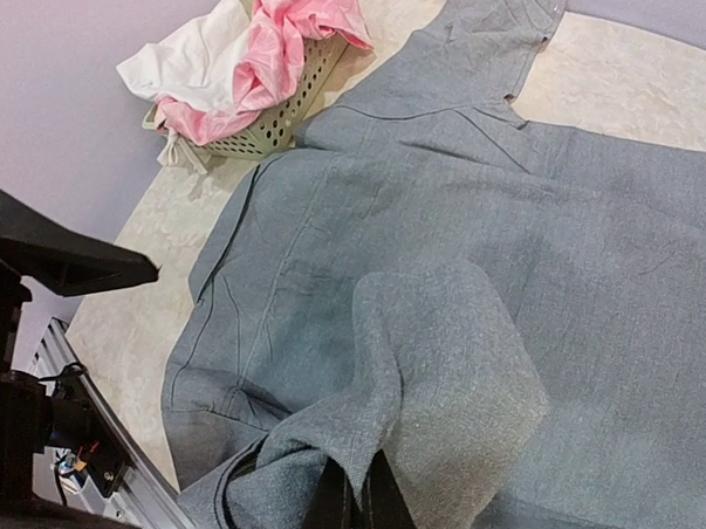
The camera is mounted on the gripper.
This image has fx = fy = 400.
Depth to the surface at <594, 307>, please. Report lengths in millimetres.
About 260 mm
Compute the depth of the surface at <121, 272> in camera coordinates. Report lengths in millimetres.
About 134 mm
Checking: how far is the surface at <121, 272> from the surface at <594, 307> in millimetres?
About 297 mm
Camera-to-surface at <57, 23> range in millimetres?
About 354 mm
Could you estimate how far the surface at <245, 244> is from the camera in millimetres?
About 398 mm
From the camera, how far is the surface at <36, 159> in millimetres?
About 409 mm
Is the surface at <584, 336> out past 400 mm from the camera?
No
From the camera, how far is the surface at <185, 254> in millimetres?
About 448 mm
